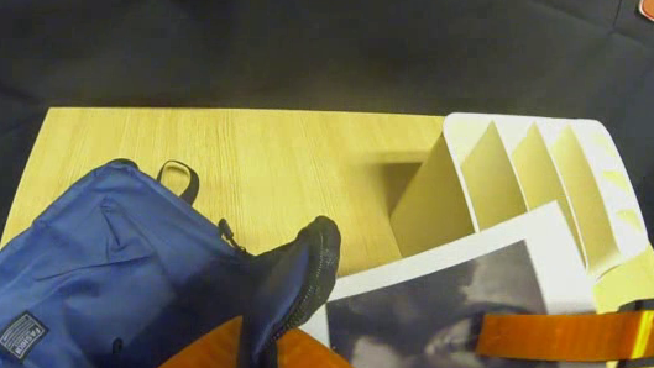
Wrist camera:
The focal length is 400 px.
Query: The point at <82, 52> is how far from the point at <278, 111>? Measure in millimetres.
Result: 332 mm
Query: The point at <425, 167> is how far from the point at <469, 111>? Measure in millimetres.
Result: 318 mm
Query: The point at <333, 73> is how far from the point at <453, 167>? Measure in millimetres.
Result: 250 mm
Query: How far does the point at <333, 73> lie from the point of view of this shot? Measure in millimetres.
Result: 560 mm
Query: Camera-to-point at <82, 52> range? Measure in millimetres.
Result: 418 mm
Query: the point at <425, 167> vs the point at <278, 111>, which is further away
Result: the point at <278, 111>
